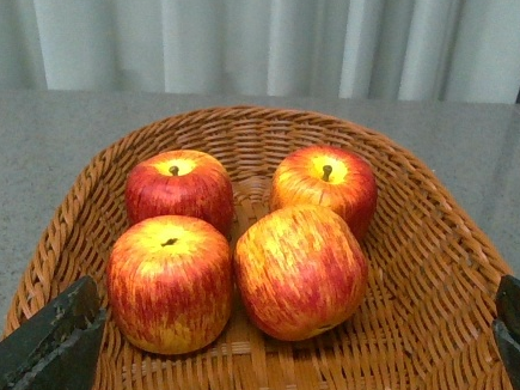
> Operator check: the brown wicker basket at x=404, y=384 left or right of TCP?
right
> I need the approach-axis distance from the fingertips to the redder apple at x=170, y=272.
~9.9 cm
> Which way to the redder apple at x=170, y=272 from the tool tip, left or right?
left
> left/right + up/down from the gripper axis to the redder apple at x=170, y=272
4.5 cm to the left, 8.2 cm down
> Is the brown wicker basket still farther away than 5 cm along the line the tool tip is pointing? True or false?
true
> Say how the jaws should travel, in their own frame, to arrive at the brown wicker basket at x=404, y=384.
7.2 cm to the right, 14.0 cm down, 8.0 cm forward
